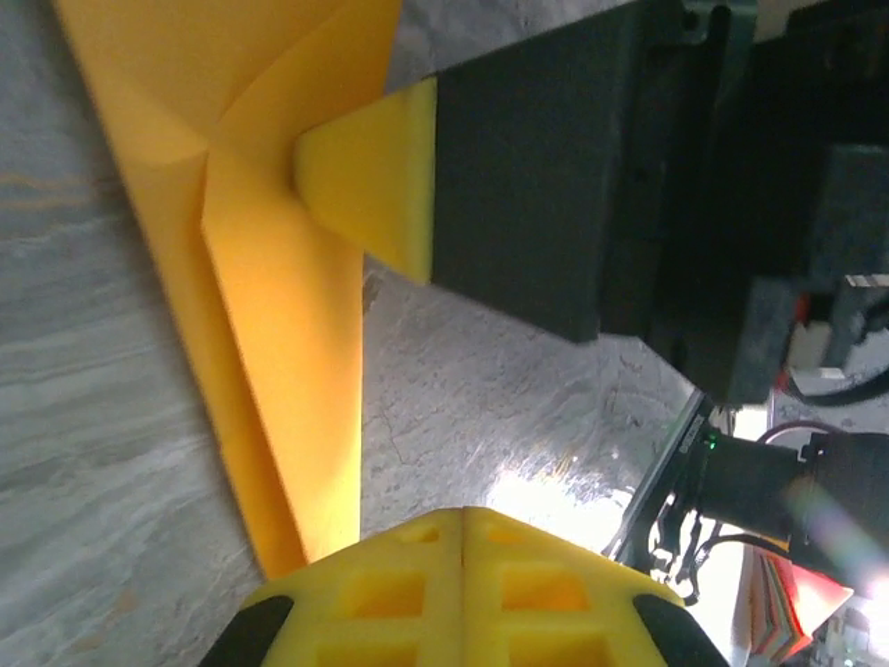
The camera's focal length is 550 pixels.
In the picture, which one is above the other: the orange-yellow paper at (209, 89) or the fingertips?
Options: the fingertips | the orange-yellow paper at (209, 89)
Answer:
the orange-yellow paper at (209, 89)
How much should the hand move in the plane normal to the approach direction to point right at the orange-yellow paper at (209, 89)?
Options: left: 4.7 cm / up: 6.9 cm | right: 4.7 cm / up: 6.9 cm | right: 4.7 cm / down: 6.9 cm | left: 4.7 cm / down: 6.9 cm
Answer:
left: 4.7 cm / up: 6.9 cm
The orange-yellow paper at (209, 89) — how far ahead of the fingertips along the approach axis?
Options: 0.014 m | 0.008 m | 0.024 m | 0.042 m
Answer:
0.042 m
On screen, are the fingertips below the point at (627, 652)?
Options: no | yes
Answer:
no
